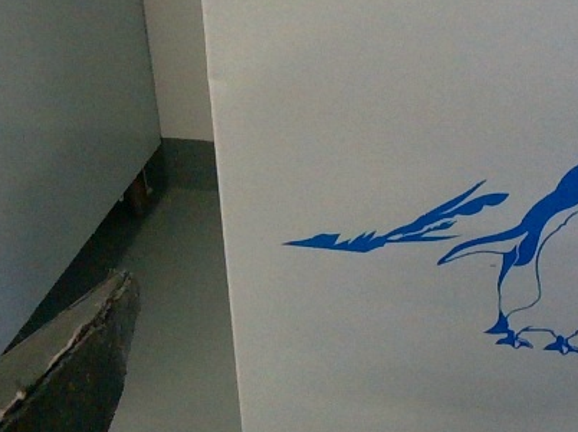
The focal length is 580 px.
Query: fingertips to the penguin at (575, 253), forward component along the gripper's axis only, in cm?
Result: Around 15.7 cm
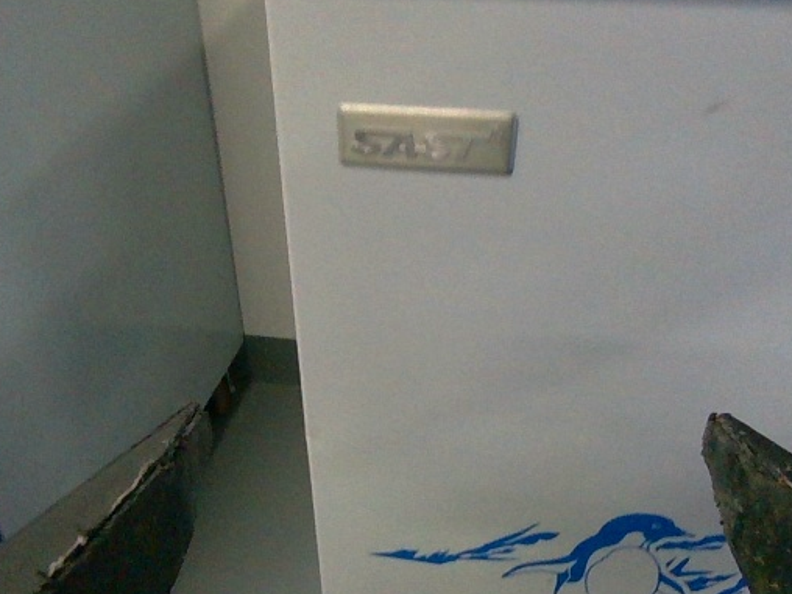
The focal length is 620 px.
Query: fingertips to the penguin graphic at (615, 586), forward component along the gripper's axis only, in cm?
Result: Around 16.2 cm
